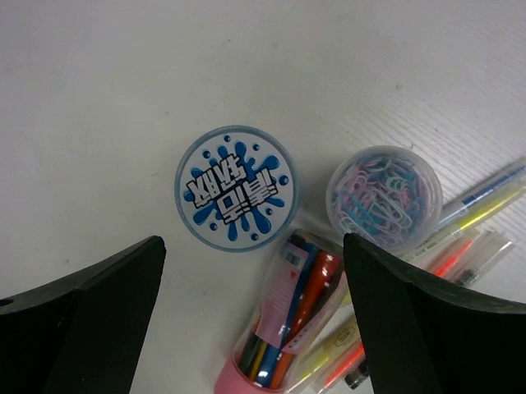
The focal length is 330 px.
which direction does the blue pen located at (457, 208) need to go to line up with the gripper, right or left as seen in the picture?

Left

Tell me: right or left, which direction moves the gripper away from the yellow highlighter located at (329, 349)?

Left

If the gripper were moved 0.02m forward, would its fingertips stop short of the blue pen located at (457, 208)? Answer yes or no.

Yes

